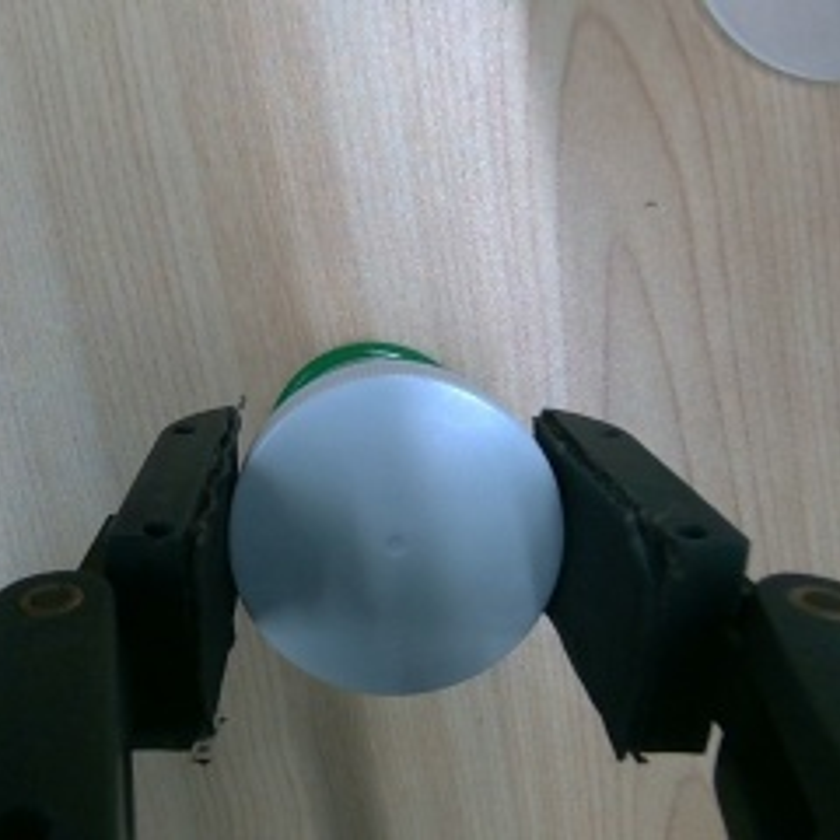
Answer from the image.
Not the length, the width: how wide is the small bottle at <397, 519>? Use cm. roughly 3.7 cm
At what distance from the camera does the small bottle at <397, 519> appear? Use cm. roughly 8.3 cm
